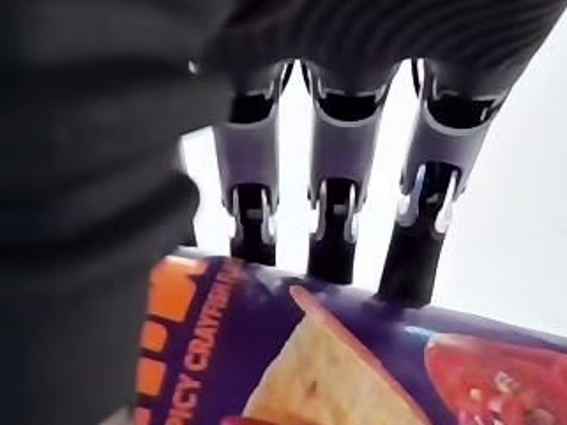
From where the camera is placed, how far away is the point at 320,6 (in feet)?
0.23

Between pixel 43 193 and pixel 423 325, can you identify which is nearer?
pixel 43 193

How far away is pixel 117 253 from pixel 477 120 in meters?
0.07

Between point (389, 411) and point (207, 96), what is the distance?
0.209 feet

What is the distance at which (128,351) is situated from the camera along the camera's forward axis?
6.0 cm

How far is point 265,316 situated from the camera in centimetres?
9.7

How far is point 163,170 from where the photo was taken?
2.22 inches

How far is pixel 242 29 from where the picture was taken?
6.6cm

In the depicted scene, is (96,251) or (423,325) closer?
(96,251)

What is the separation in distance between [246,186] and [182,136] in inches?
2.60

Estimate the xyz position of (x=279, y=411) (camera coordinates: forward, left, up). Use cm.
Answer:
(8.9, 0.0, -3.4)

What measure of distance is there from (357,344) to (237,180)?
1.86 inches

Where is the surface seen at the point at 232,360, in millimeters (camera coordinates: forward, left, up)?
(92, 9, -26)

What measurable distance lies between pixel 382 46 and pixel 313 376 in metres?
0.05

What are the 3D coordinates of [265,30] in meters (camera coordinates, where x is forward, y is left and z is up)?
(0.074, 0.002, 0.023)

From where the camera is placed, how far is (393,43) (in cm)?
7.7

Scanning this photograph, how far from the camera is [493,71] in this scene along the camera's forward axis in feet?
0.28

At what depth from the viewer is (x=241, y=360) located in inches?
3.63

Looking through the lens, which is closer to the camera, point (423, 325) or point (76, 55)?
point (76, 55)

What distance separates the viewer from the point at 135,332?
0.06 m

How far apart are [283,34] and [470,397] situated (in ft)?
0.22
